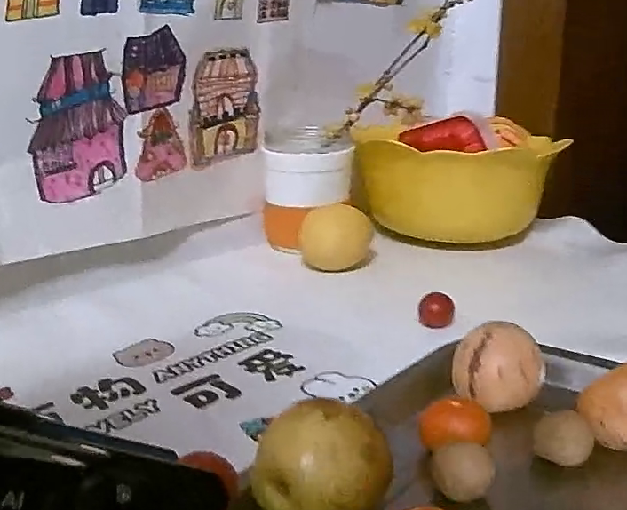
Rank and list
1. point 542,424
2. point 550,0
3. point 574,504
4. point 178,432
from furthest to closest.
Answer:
point 550,0 → point 178,432 → point 542,424 → point 574,504

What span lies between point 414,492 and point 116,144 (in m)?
0.36

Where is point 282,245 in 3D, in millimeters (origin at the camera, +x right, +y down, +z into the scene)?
(-28, -9, 609)

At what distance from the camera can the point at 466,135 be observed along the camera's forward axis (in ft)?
1.88

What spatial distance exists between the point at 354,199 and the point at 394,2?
22.8 centimetres

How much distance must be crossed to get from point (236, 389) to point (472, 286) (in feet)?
0.78

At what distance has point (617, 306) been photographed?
19.11 inches

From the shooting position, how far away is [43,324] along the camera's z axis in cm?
46.0

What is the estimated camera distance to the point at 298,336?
0.43 meters

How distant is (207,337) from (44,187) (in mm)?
179

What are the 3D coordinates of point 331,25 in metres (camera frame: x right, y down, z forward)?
(0.012, -0.231, 0.640)

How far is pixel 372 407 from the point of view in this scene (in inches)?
12.93

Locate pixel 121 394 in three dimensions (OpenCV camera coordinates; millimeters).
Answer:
(-111, 76, 364)

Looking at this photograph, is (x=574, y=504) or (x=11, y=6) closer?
(x=574, y=504)

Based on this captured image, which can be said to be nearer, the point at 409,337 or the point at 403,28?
the point at 409,337

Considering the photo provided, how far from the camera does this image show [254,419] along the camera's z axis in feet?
1.10

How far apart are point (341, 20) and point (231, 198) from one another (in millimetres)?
213

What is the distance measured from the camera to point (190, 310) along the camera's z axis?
1.576ft

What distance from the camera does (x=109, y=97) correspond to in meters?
0.49

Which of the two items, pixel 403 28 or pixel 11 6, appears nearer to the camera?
pixel 11 6

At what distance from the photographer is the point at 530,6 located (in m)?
0.68

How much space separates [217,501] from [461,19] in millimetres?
701

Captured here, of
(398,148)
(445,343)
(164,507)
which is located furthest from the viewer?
(398,148)
